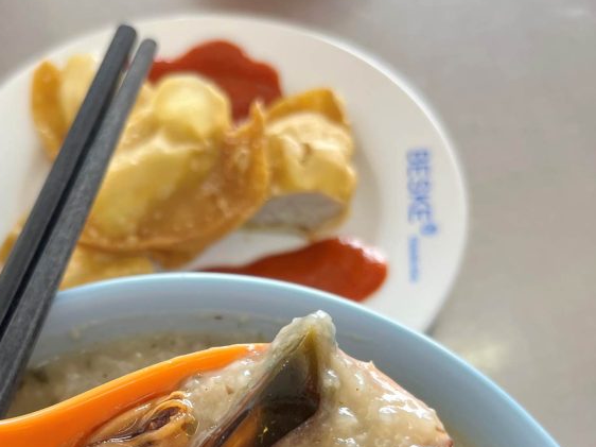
How wide does the hand have to open to take the golden fried dumpling near column 180, row 172?
(A) 4.0 in
(B) 2.4 in
B
What is the longest dimension of the red ketchup near column 322, row 267?
(A) 1.4 in
(B) 2.1 in
B
Roughly how far is the golden fried dumpling near column 180, row 172 from the red ketchup near column 322, row 267 in the actual scene?
(A) 2.0 in
(B) 3.1 in
A
